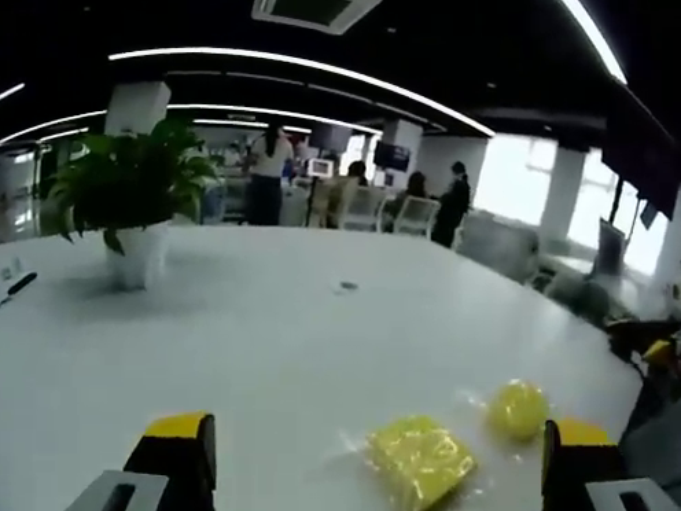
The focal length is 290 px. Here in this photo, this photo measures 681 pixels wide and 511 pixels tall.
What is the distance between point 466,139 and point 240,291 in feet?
21.288

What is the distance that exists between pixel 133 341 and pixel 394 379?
1.248ft

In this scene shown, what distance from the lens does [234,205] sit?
3086mm

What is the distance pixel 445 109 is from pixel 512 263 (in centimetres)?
389.5

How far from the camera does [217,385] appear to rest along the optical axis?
0.297 metres

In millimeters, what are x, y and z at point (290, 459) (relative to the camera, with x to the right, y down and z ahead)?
(-53, 186, 219)

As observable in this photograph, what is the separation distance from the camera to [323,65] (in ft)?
11.415

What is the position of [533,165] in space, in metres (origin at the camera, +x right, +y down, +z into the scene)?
(3.436, -1.750, 4.270)

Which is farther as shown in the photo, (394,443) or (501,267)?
(501,267)

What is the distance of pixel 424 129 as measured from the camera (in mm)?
6471

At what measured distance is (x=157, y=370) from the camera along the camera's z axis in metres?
0.291

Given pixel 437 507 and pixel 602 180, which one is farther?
pixel 602 180

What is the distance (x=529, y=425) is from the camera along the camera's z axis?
240 millimetres

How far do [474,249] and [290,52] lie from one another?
355.0 cm

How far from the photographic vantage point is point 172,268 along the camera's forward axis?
23.08 inches

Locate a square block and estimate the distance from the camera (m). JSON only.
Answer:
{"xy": [420, 459], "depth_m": 0.193}

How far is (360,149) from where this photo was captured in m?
6.338

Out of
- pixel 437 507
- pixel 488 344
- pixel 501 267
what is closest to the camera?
pixel 437 507
